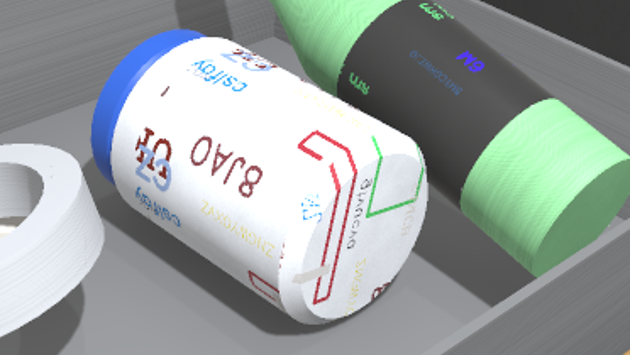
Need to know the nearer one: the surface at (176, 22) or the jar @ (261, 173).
The jar @ (261, 173)
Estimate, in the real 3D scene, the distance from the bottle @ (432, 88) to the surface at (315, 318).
Approx. 10.2 centimetres
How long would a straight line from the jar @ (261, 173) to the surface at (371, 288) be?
Approx. 7.4 centimetres
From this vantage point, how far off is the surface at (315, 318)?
Approx. 46.8 centimetres
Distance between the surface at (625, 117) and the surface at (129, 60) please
Approx. 22.5 centimetres
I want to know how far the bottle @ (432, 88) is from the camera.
Approx. 47.9 centimetres
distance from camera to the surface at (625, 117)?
Approx. 55.0 centimetres
